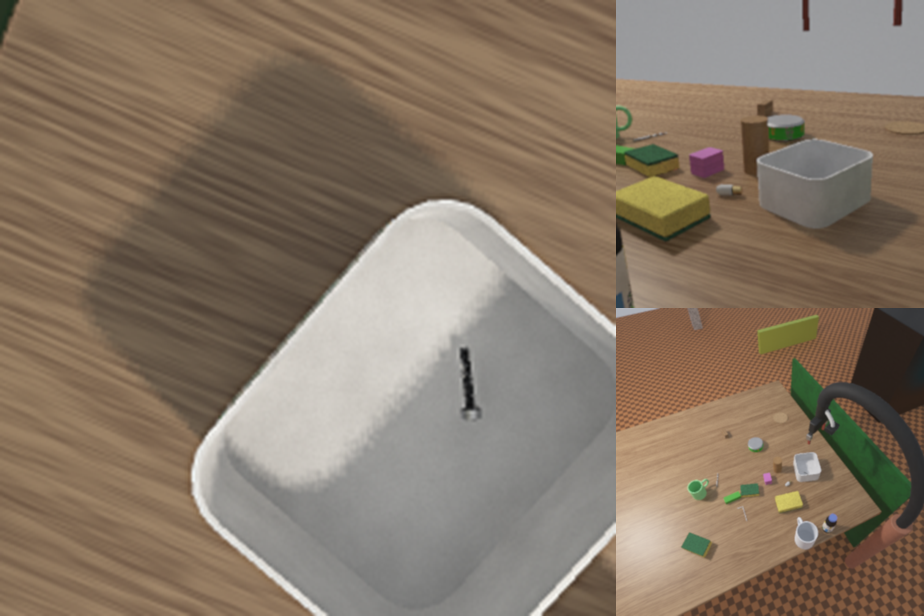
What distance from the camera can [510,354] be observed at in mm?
321

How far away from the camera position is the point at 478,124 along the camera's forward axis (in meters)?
0.320

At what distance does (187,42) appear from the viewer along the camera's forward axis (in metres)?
0.321

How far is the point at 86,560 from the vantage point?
0.333m

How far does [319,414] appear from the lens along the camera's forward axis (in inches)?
12.76

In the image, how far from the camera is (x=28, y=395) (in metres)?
0.330
